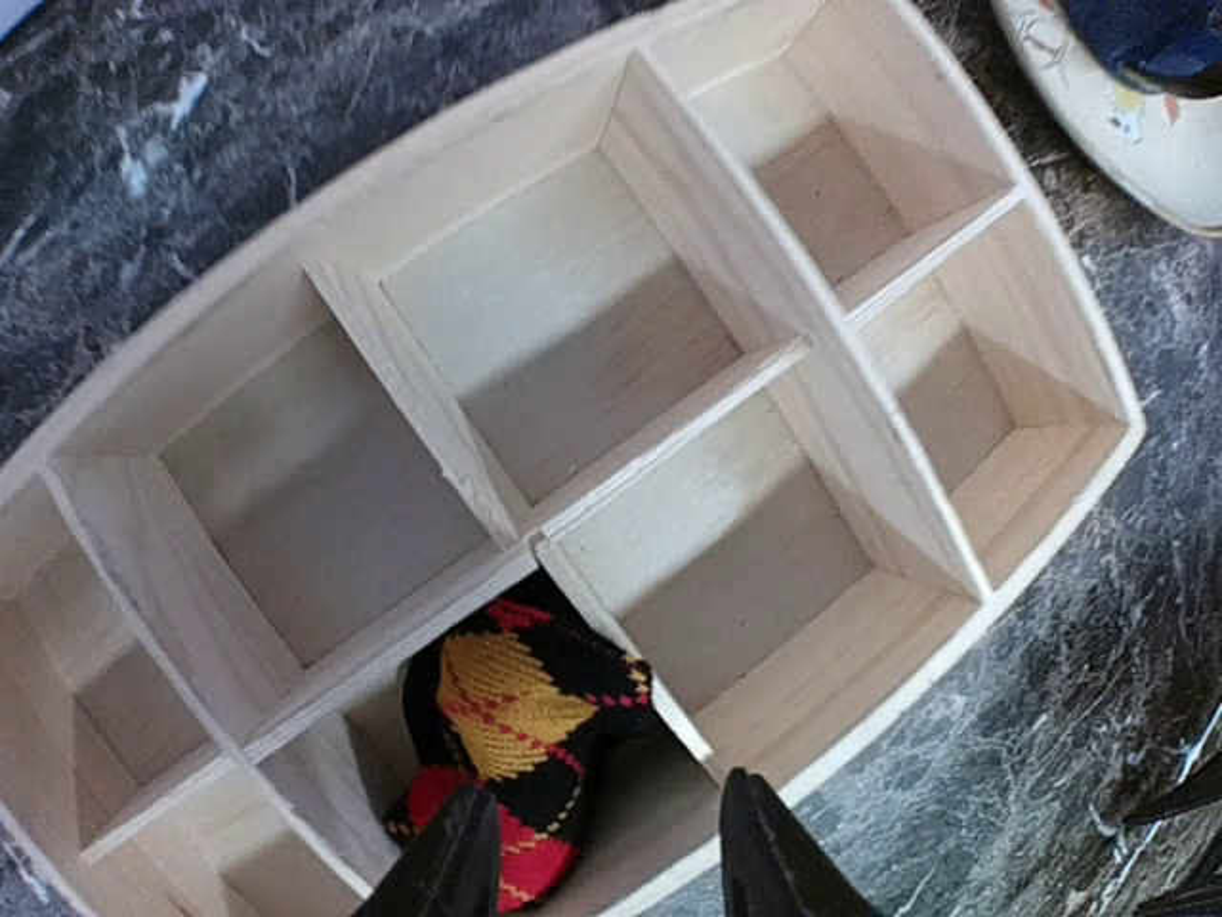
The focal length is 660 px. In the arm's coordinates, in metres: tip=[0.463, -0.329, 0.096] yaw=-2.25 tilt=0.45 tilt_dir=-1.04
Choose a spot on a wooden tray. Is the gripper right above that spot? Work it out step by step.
Wooden tray: at (573, 323)
Going straight down, the gripper lands at: (576, 717)
Gap right in the picture: about 0.007 m
Gap up in the picture: about 0.088 m
Picture right, in the arm's axes = (cos(yaw), sin(yaw)) = (cos(-2.25), sin(-2.25)) = (-0.628, -0.778)
Picture up, in the arm's axes = (-sin(yaw), cos(yaw)) = (0.778, -0.628)
Move = gap right * picture right + gap up * picture up = 0.007 * (-0.628, -0.778) + 0.088 * (0.778, -0.628) = (0.064, -0.061) m
New position = tip + move = (0.463, -0.329) + (0.064, -0.061) = (0.527, -0.390) m
Length of the move = sqrt(0.064^2 + (-0.061)^2) = 0.088 m
Lined up (within 0.02 m)? 0.088 >= 0.02, so no
